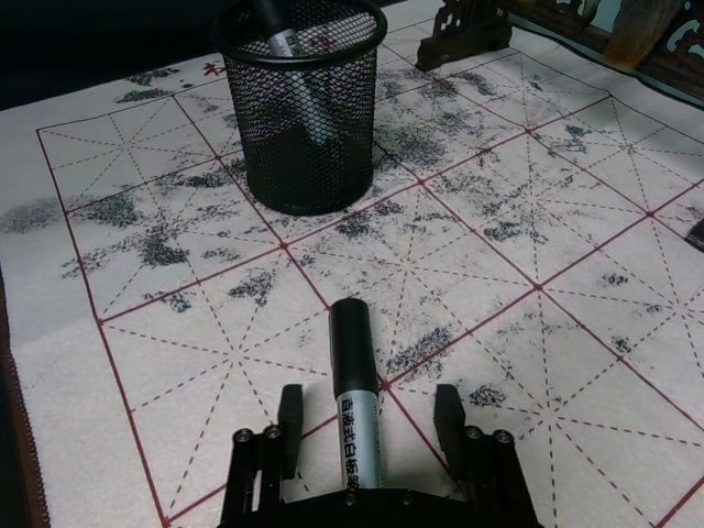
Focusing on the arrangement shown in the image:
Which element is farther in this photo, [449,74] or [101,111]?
[449,74]

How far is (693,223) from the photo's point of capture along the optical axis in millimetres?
258

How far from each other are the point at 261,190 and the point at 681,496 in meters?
0.24

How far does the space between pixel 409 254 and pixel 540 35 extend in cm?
32.4

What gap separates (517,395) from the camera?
0.624 ft

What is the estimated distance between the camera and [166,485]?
166 millimetres

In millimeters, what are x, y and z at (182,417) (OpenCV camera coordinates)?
(-71, 65, 184)

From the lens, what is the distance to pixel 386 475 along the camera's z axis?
0.555 ft

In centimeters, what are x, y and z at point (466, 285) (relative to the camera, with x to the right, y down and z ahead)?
(6.2, 1.1, 22.9)

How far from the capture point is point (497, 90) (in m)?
0.36

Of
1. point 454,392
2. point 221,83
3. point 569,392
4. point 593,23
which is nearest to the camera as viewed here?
point 454,392

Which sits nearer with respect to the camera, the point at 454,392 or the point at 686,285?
the point at 454,392

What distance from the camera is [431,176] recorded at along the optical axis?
0.937ft

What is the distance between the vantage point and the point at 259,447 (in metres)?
0.14

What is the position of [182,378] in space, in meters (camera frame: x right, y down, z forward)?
(-0.076, 0.052, 0.195)

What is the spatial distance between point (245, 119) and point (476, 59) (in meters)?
0.26

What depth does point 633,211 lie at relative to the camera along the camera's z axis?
0.866 ft

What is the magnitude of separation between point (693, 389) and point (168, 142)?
341mm

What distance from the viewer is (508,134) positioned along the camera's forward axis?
0.32 meters

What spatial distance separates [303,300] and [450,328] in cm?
7.5

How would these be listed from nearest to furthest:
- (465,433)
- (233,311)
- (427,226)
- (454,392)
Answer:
(465,433) → (454,392) → (233,311) → (427,226)

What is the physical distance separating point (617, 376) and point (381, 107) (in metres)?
0.25

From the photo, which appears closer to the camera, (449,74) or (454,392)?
(454,392)
